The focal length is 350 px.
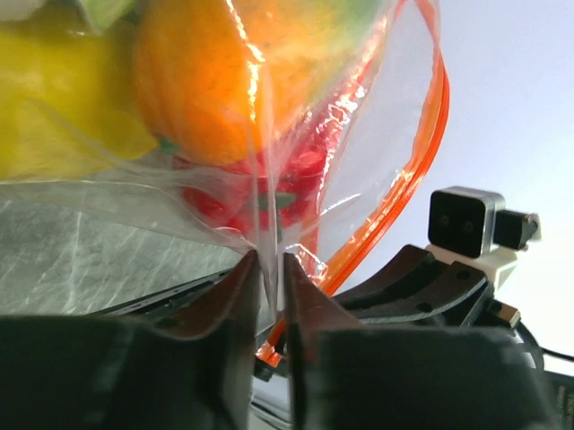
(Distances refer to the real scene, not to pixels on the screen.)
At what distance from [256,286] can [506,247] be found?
0.177 m

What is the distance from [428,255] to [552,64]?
2.316 ft

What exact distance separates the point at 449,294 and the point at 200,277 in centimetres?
34.7

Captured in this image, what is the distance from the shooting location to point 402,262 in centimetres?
22.2

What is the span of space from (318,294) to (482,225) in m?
0.168

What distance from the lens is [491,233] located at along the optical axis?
0.222 metres

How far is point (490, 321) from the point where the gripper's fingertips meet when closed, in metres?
0.132

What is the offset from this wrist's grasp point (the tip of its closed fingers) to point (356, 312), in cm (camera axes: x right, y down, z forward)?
(4.1, 3.0, 2.7)

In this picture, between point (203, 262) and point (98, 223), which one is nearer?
point (98, 223)

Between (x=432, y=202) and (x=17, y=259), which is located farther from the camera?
(x=432, y=202)

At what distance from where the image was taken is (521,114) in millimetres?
689

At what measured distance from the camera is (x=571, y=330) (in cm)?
67.1

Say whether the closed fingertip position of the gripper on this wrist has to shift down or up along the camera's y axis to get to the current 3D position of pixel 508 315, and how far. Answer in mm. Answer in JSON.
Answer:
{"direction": "down", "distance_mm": 35}

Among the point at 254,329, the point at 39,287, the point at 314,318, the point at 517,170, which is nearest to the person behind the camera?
the point at 314,318

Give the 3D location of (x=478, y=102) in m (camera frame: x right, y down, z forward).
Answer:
(0.391, -0.233, 0.704)

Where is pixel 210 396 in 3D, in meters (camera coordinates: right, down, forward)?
(-0.013, 0.032, 0.061)

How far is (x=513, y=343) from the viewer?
3.3 centimetres

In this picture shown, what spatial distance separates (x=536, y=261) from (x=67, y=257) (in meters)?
0.785

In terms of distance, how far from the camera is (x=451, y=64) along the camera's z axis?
0.714m

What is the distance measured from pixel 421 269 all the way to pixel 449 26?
70.3cm

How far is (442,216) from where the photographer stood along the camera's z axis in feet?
0.790

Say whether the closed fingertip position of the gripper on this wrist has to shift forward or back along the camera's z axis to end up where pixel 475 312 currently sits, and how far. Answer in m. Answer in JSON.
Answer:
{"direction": "forward", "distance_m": 0.041}

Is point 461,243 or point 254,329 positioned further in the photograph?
point 461,243

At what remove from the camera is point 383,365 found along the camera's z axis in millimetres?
31

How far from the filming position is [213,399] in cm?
6.4

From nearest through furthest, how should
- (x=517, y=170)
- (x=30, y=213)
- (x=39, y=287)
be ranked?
(x=30, y=213) < (x=39, y=287) < (x=517, y=170)

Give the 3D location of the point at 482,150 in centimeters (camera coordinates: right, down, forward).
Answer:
(39.8, -13.6, 70.3)
